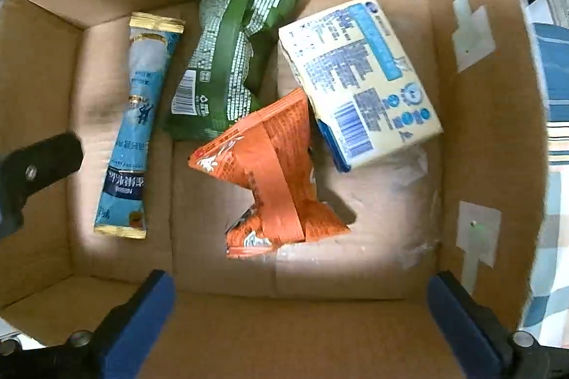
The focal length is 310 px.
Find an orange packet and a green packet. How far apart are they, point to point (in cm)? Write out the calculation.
Orange packet: pixel (273, 177), depth ≈ 15.1 cm
Green packet: pixel (224, 58), depth ≈ 15.8 cm
Difference in the image plane ≈ 7.4 cm
Depth difference = 15.8 - 15.1 = 0.7 cm
Distance = sqrt(difference in the image plane^2 + depth difference^2) = sqrt(7.4^2 + 0.7^2) = 7.4 cm
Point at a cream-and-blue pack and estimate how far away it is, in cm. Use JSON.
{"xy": [362, 83], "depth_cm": 15.3}
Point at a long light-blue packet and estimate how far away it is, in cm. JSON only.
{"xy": [137, 127], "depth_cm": 18.8}
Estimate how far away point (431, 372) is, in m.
0.120
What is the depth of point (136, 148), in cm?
19.1
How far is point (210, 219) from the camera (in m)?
0.212
